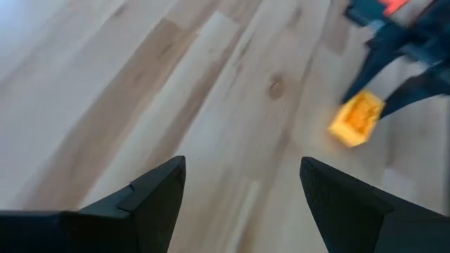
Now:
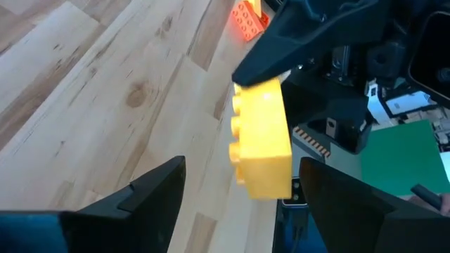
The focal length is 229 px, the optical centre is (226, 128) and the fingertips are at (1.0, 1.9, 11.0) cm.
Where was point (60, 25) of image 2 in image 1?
[212, 32]
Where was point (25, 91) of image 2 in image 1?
[194, 90]
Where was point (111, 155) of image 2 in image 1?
[260, 144]
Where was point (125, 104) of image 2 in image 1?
[268, 96]
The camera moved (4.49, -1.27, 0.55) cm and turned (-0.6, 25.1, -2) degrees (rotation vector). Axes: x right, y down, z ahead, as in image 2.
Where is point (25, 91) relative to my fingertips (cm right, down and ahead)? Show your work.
Match in image 1: (194, 90)
Lens distortion: small
With the camera's turn undone = (194, 90) rotated by (0.6, -25.1, 2) degrees = (79, 77)
Parallax in x = 79 - 25 = 54 px
Pixels from centre = 79 - 226 = -147 px
Depth = (focal length * move right - pixels from centre * move ahead) / parallax = (229 * 4.49 - (-147) * 0.55) / 54 = (1028.21 - (-80.85)) / 54 = 1109.06 / 54 = 20.5 cm
Right of the camera ≈ -18.3 cm
Down from the camera ≈ -3.5 cm
From the fingertips = (right, down, depth) - fingertips = (-18.3, -3.5, 20.5) - (1.0, 1.9, 11.0) = (-19.3, -5.4, 9.5) cm
Is that point where the fingertips would close? no
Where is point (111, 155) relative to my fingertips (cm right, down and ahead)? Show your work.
Match in image 1: (260, 144)
Lens distortion: small
With the camera's turn undone = (260, 144) rotated by (0.6, -25.1, 2) degrees = (157, 141)
Parallax in x = 157 - 111 = 46 px
Pixels from centre = 157 - 226 = -69 px
Depth = (focal length * move right - pixels from centre * move ahead) / parallax = (229 * 4.49 - (-69) * 0.55) / 46 = (1028.21 - (-37.95)) / 46 = 1066.16 / 46 = 23.2 cm
Right of the camera ≈ -11.8 cm
Down from the camera ≈ 2.8 cm
From the fingertips = (right, down, depth) - fingertips = (-11.8, 2.8, 23.2) - (1.0, 1.9, 11.0) = (-12.8, 0.9, 12.2) cm
Is that point where the fingertips would close? no
